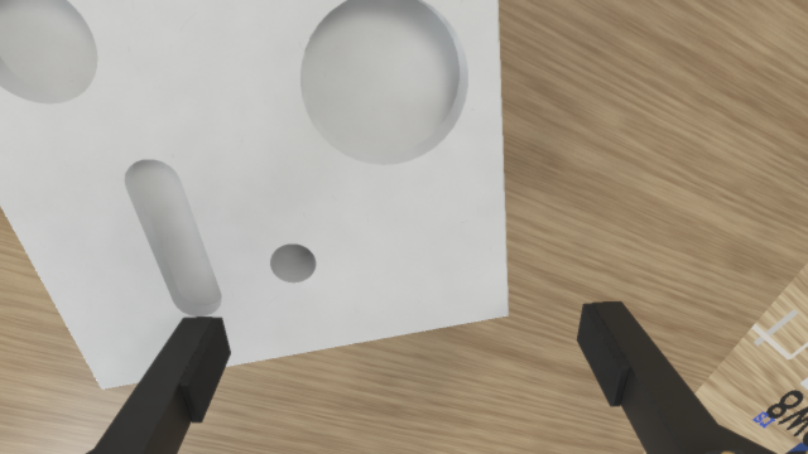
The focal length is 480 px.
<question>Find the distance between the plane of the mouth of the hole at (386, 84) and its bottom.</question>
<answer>around 1.0 cm</answer>
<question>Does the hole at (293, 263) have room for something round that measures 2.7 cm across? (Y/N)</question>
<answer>N</answer>
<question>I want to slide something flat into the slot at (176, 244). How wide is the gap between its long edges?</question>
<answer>around 1.4 cm</answer>
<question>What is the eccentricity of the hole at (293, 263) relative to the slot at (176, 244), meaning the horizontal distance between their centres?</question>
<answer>around 3.2 cm</answer>
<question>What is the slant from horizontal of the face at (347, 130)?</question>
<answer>around 0 deg</answer>
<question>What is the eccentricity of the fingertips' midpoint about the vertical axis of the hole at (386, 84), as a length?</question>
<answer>around 6.0 cm</answer>
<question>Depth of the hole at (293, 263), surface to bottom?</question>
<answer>around 1.6 cm</answer>
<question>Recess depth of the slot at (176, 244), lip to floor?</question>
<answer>around 0.6 cm</answer>
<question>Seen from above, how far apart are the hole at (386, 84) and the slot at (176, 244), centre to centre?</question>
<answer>around 7.2 cm</answer>
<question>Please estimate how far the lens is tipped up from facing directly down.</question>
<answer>around 27 deg</answer>
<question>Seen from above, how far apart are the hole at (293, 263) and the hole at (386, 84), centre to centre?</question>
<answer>around 5.8 cm</answer>
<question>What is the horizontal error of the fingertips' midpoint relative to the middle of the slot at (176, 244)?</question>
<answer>around 6.3 cm</answer>
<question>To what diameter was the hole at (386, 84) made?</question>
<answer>around 4.3 cm</answer>
